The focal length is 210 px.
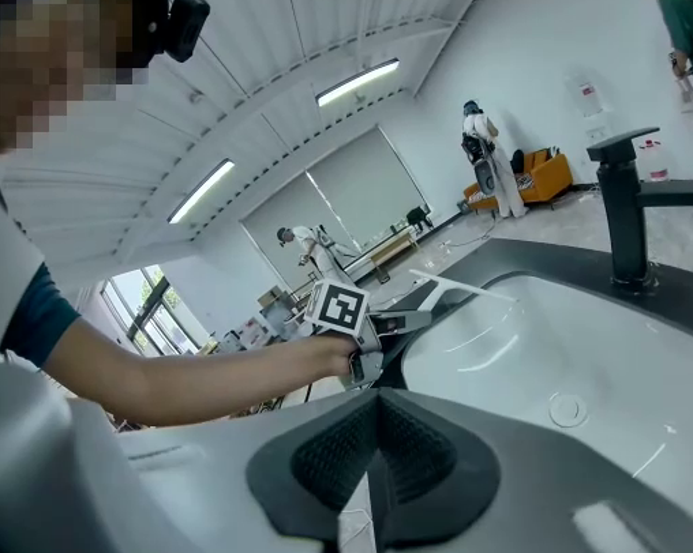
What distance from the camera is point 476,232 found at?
273.3cm

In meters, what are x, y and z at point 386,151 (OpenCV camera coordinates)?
(0.786, -2.666, 3.978)

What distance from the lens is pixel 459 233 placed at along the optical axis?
3186 mm

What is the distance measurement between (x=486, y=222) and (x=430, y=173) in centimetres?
183.9

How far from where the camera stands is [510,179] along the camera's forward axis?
2046 millimetres

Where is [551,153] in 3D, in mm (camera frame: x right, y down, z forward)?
(2573, -1682, 1675)

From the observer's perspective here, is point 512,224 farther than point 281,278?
No

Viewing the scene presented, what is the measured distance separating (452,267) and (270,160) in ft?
13.632

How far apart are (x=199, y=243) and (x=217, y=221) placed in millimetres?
685

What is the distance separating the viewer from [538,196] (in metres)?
1.797

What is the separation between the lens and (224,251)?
4372 mm

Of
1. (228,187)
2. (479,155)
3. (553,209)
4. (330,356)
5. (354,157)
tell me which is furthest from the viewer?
(354,157)

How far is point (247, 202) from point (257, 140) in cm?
160.6

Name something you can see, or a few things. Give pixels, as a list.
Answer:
- squeegee [468,285]

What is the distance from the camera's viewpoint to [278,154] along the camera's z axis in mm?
3607

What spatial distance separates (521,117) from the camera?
182.9cm

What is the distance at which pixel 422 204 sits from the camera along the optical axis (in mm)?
4205
